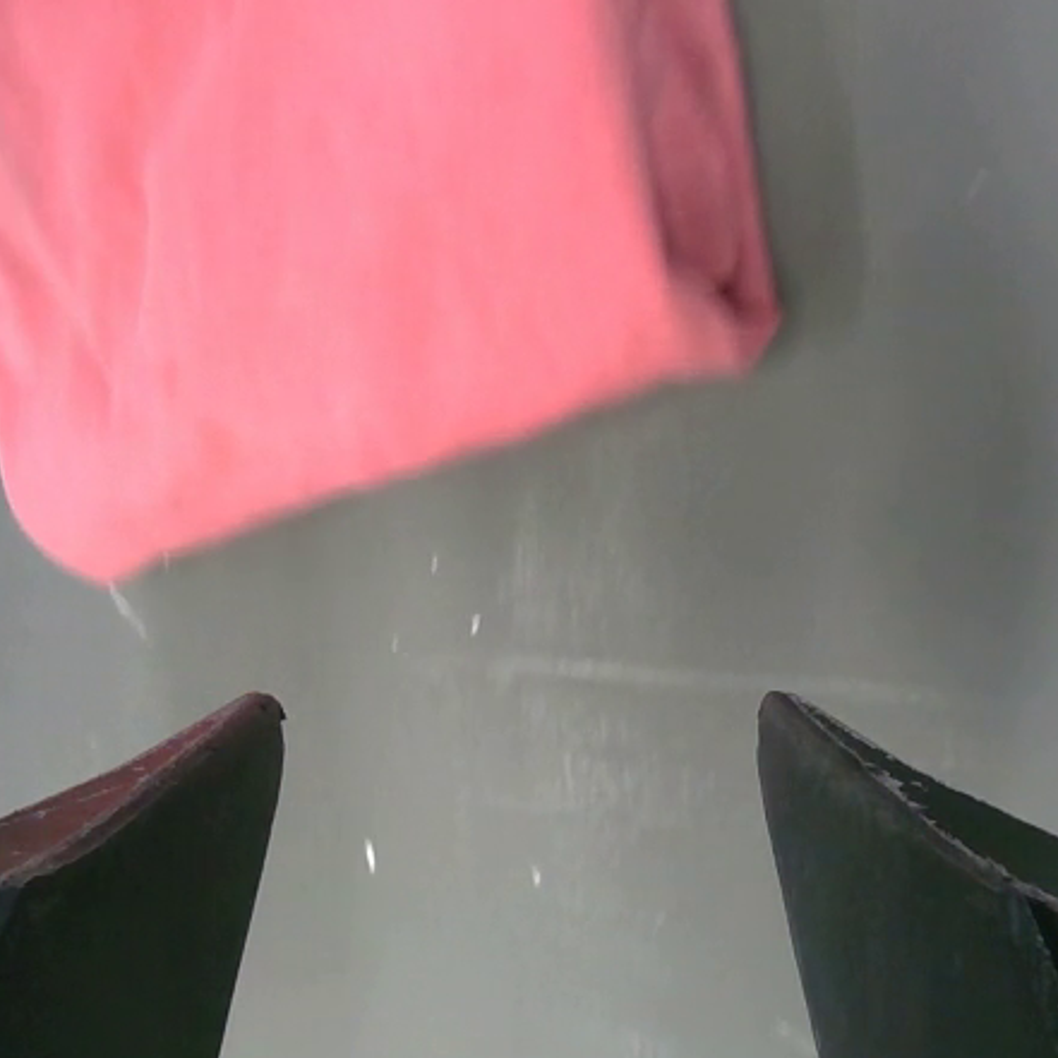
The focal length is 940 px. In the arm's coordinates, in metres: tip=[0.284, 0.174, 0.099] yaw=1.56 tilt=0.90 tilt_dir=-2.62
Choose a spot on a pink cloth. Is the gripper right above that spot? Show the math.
Pink cloth: at (305, 250)
Where the gripper would land: (720, 630)
Offset right in the picture ≈ -0.083 m
Offset up in the picture ≈ 0.086 m
Picture right, in the arm's axes = (cos(yaw), sin(yaw)) = (cos(1.56), sin(1.56)) = (0.011, 1.000)
Picture up, in the arm's axes = (-sin(yaw), cos(yaw)) = (-1.000, 0.011)
Move = offset right × picture right + offset up × picture up = -0.083 × (0.011, 1.000) + 0.086 × (-1.000, 0.011) = (-0.087, -0.082) m
New position = tip + move = (0.284, 0.174) + (-0.087, -0.082) = (0.197, 0.092) m
Length of the move = √((-0.087)² + (-0.082)²) = 0.120 m
Lined up (within 0.02 m)? 0.120 ≥ 0.02, so no
